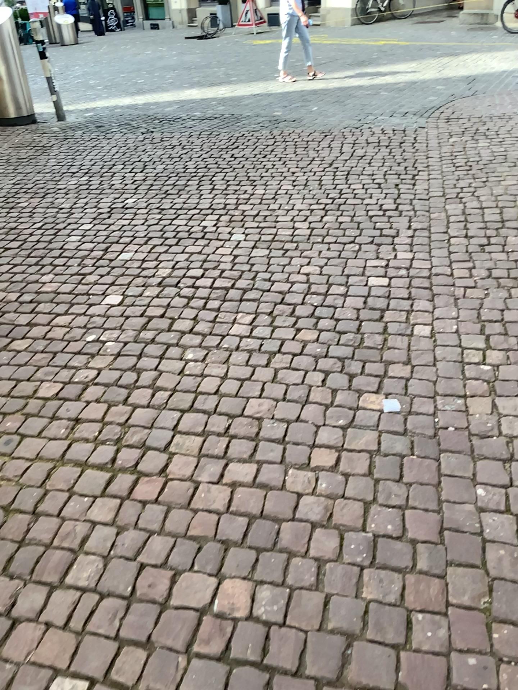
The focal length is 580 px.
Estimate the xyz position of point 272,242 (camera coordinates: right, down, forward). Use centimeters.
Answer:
(9, -59, 355)

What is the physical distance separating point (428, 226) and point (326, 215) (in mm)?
681

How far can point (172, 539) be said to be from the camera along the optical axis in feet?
5.72

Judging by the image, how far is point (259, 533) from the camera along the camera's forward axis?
1.74 metres

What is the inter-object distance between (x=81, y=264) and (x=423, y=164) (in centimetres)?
288

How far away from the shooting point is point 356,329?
8.73 feet

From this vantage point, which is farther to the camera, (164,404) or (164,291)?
(164,291)

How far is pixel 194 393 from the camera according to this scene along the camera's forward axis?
2338mm

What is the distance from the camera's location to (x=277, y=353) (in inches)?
100.0

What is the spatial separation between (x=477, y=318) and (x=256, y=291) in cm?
110

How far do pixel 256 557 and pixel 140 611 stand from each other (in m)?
0.35

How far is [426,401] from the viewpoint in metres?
2.18

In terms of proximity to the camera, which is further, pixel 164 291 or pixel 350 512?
pixel 164 291

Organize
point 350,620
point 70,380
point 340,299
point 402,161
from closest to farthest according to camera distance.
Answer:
point 350,620, point 70,380, point 340,299, point 402,161

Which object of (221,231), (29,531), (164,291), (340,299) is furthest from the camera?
(221,231)

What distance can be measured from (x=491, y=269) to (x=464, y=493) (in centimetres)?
158

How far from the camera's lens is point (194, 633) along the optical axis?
148 cm

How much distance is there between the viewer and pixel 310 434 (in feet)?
6.84

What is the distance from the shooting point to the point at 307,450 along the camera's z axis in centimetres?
202

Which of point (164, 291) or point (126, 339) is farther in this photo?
point (164, 291)

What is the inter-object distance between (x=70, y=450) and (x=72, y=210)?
2730mm

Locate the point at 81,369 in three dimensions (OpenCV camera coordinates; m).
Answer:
(-0.79, 0.14, 2.56)

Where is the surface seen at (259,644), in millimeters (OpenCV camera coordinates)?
(3, 775, 1452)
